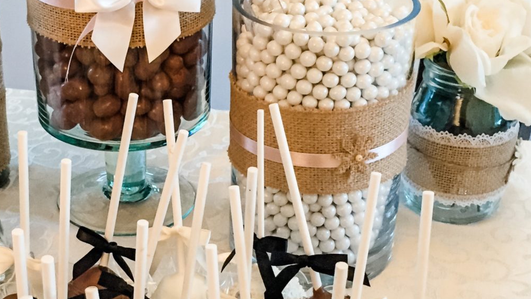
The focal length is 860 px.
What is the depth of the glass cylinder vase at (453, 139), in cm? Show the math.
Edges: (443, 55), (443, 222)
Actual size ~ 16.5 cm
Apparent size = 222 - 55 = 167 px
Depth = focal length * actual size / apparent size = 860 * 16.5 / 167 = 85.0 cm
